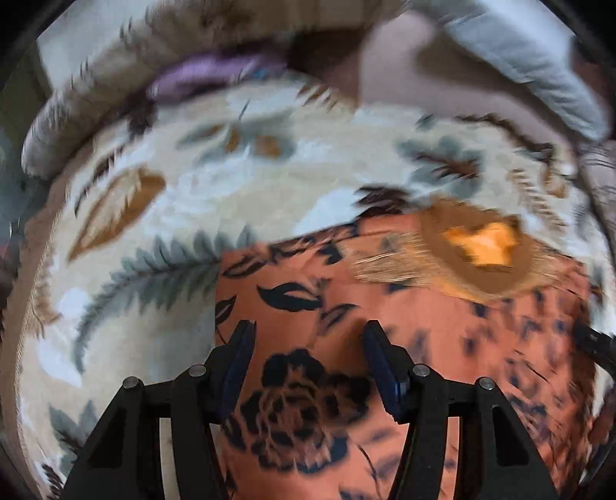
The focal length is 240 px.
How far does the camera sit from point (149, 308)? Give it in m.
about 0.161m
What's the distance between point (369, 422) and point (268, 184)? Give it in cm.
about 21.3cm
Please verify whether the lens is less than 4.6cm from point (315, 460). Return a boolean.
false
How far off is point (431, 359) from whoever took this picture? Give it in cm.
about 12.7cm
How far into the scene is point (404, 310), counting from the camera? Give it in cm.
about 14.1cm
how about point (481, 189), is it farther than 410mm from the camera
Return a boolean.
false
